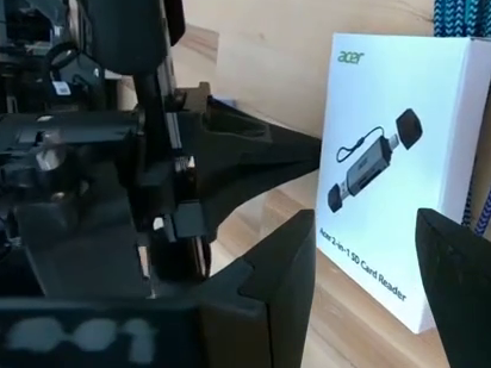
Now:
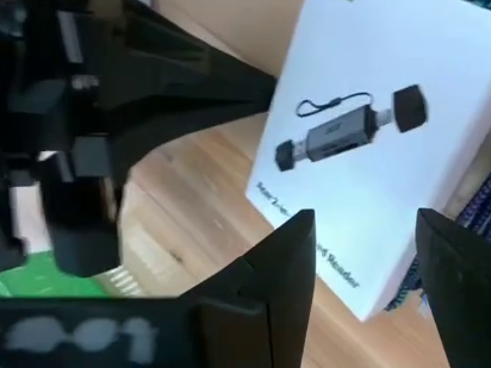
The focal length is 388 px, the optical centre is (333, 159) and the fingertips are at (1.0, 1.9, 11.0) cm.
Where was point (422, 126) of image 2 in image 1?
[420, 139]
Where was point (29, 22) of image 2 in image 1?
[147, 123]
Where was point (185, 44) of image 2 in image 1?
[252, 125]
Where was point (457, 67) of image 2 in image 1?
[432, 85]
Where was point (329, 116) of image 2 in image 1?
[358, 154]
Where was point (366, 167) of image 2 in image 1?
[390, 187]
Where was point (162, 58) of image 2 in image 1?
[235, 135]
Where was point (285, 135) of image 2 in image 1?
[332, 181]
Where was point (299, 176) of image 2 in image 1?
[347, 213]
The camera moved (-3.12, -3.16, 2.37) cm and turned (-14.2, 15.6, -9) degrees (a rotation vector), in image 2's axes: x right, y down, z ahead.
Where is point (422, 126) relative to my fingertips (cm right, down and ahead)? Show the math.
Match in image 1: (420, 139)
Lens distortion: small
With the camera's turn undone = (420, 139) rotated by (14.2, -15.6, 9) degrees = (324, 47)
Disparity in x = 324 - 422 = -98 px
Pixels from centre = 324 - 333 = -9 px
Depth = (focal length × move right - pixels from centre × move ahead) / disparity = (388 × (-3.12) - (-9) × 2.37) / (-98) = (-1210.56 - (-21.33)) / (-98) = -1189.23 / (-98) = 12.1 cm
Right of the camera = (x - centre x) × depth / focal length = (422 - 333) × 12.1 / 388 = 2.8 cm
Down from the camera = (y - centre y) × depth / focal length = (126 - 159) × 12.1 / 388 = -1.0 cm
Offset = (right, down, depth) - fingertips = (2.8, -1.0, 12.1) - (1.0, 1.9, 11.0) = (1.8, -2.9, 1.1) cm
Is that point where the fingertips would close? no
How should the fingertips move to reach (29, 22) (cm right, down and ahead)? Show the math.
Match in image 1: (147, 123)
Lens distortion: small
With the camera's turn undone = (147, 123) rotated by (14.2, -15.6, 9) degrees = (-9, -45)
Disparity in y = -45 - 22 = -67 px
Pixels from centre = -45 - 159 = -204 px
Depth = (focal length × move down - pixels from centre × move ahead) / disparity = (388 × (-3.16) - (-204) × 2.37) / (-67) = (-1226.08 - (-483.48)) / (-67) = -742.6 / (-67) = 11.1 cm
Right of the camera ≈ -8.9 cm
Down from the camera ≈ -4.0 cm
Offset = (right, down, depth) - fingertips = (-8.9, -4.0, 11.1) - (1.0, 1.9, 11.0) = (-9.9, -5.9, 0.1) cm
Is that point where the fingertips would close? no
